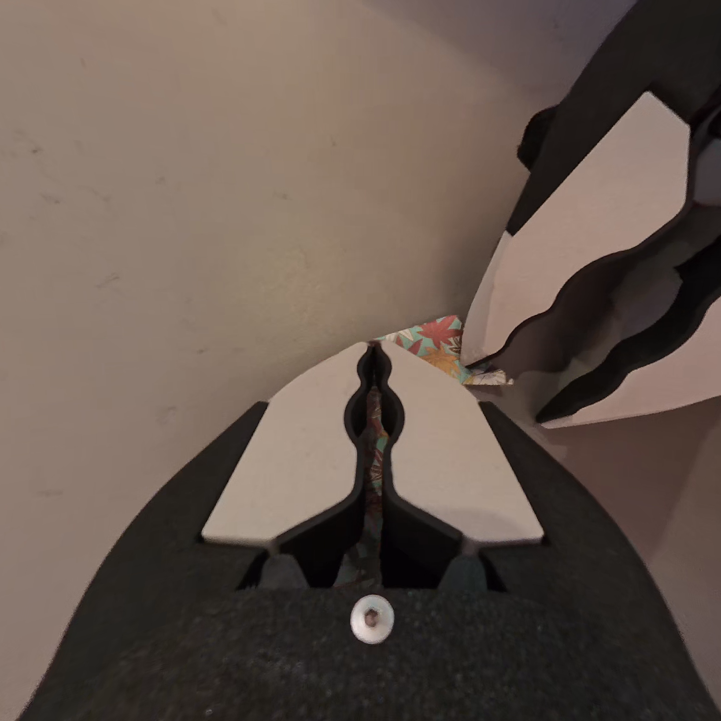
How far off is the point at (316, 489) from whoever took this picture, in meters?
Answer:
0.071 meters
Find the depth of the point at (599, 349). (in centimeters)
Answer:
15.2 centimeters
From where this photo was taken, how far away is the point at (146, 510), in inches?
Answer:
2.7 inches
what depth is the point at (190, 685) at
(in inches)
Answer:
1.7 inches
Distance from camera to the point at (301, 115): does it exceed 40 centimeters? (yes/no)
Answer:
No
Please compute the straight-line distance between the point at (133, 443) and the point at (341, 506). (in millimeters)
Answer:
107 millimeters
